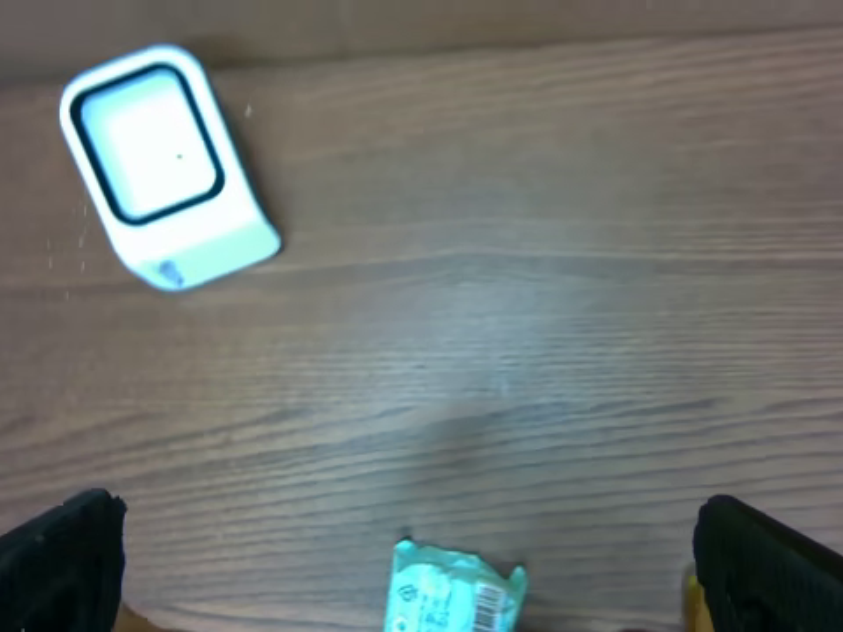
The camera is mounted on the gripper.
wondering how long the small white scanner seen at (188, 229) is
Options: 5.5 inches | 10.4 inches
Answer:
5.5 inches
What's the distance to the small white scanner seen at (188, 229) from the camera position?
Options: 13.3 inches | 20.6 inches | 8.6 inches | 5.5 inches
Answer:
13.3 inches
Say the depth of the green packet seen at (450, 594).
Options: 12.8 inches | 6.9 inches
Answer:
12.8 inches
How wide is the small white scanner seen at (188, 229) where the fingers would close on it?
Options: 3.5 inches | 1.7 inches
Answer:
3.5 inches
